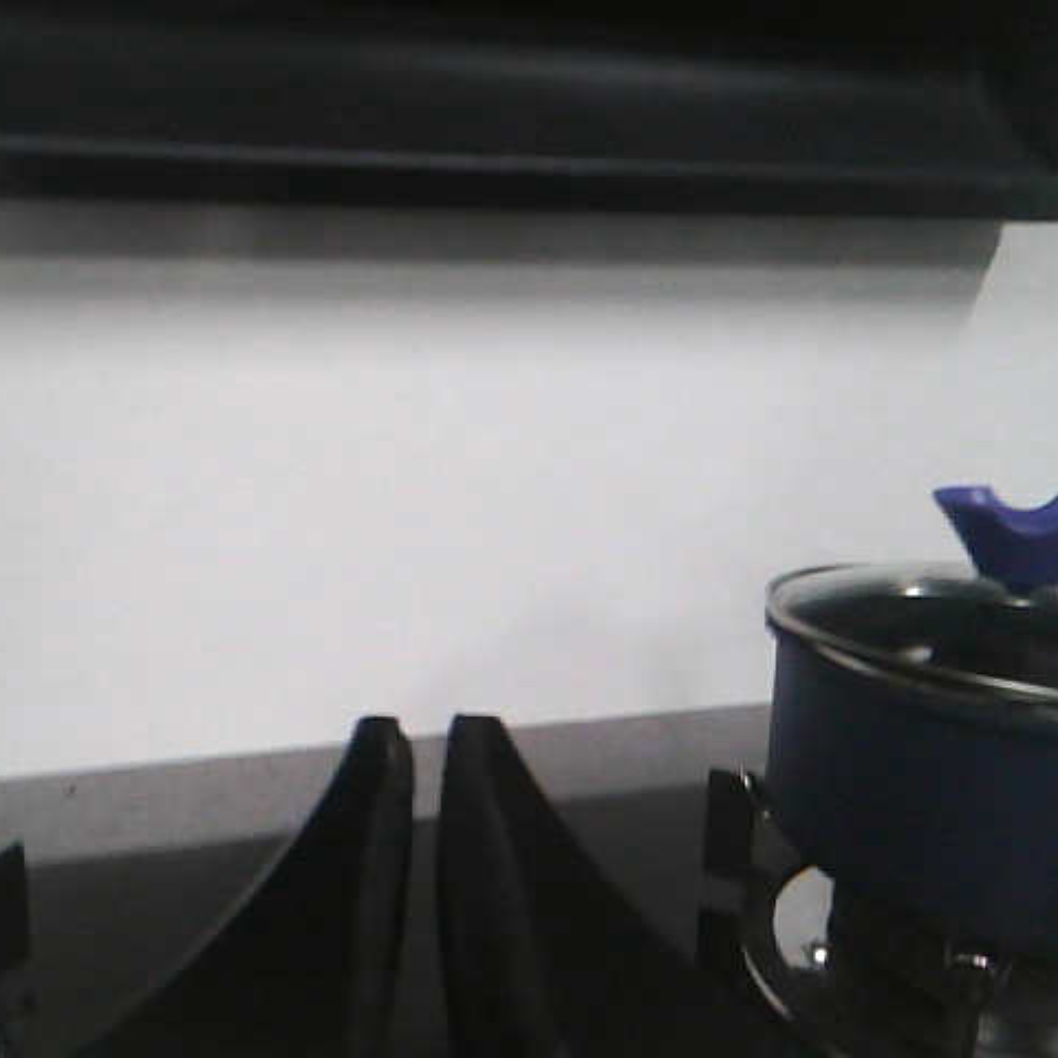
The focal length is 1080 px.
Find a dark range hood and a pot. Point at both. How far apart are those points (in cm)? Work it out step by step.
Dark range hood: at (922, 109), depth ~ 59.3 cm
Pot: at (951, 739), depth ~ 33.1 cm
Offset in the image plane ~ 30.1 cm
Depth offset = 59.3 - 33.1 = 26.2 cm
Total distance = sqrt(offset in the image plane**2 + depth offset**2) = sqrt(30.1**2 + 26.2**2) = 39.9 cm
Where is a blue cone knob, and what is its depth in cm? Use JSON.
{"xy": [1034, 549], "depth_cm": 36.4}
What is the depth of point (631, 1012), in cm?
6.5
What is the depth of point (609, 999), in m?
0.07
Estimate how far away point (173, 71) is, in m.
0.50
